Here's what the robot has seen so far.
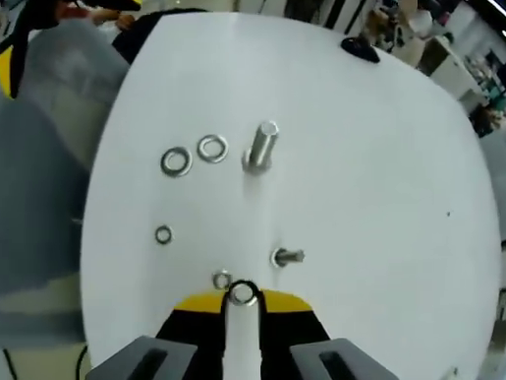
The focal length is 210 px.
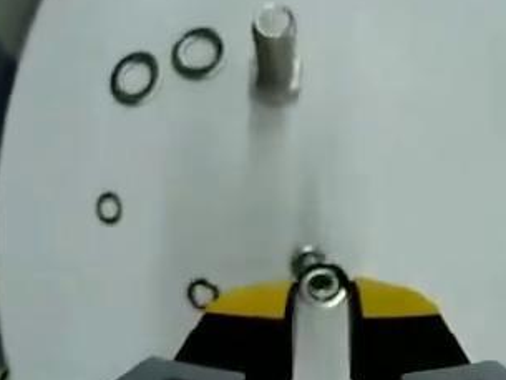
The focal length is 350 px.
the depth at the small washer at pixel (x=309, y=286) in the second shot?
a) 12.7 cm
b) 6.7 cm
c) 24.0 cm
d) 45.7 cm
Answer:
a
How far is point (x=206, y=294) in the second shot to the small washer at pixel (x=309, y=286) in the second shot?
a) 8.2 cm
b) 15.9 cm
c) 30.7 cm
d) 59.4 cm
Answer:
a
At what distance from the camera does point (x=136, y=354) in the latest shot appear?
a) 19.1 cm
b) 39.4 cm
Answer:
a
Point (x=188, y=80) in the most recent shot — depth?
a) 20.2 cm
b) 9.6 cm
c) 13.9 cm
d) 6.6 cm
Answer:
a
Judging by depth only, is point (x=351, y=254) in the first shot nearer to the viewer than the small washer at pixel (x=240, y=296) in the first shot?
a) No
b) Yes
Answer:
a
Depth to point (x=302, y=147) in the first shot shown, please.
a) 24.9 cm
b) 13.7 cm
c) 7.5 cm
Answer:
a
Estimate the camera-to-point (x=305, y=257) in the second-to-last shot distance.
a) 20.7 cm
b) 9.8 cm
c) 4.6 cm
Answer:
a
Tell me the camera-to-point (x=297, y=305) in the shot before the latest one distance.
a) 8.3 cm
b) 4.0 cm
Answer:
a
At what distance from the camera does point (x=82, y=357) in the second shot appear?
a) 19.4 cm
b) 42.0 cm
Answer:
a
